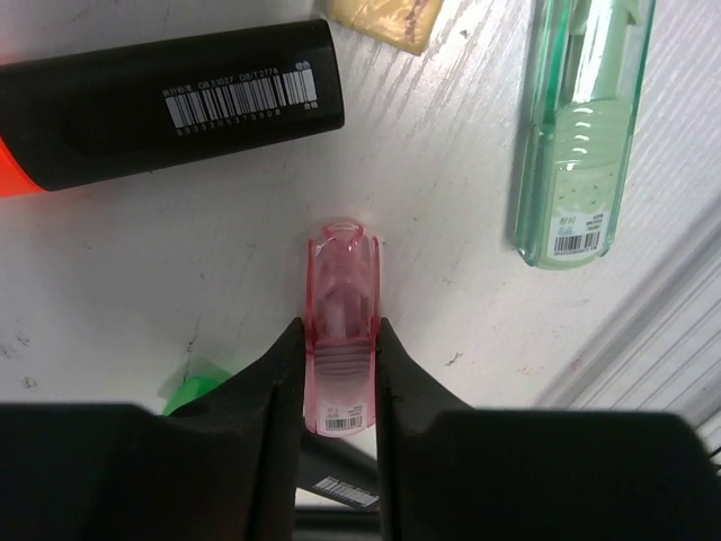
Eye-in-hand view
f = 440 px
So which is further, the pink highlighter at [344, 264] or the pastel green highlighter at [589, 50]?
the pink highlighter
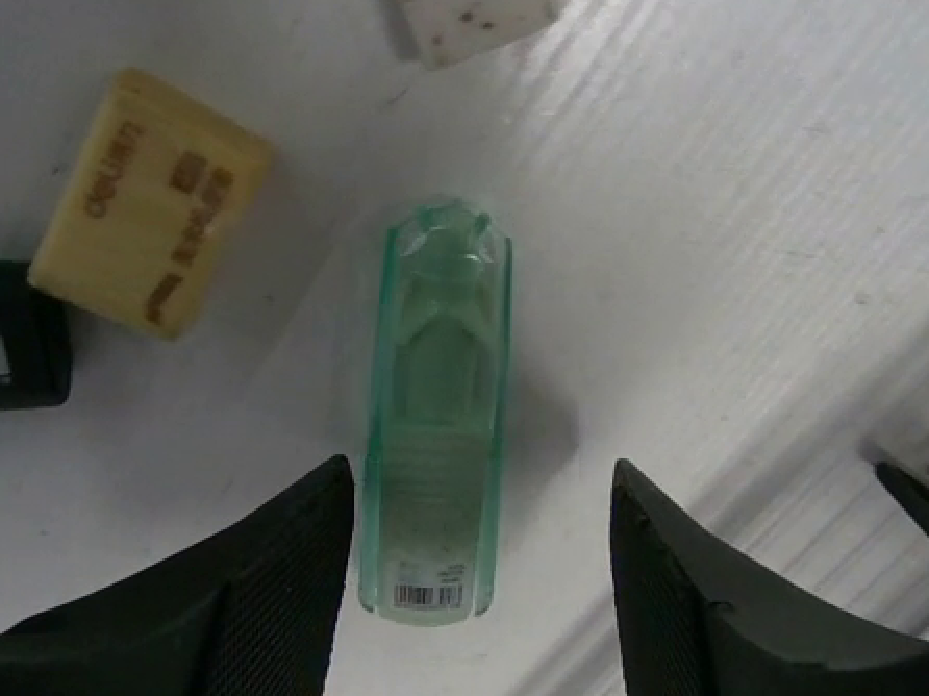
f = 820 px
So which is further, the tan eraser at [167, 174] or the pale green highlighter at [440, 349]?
the pale green highlighter
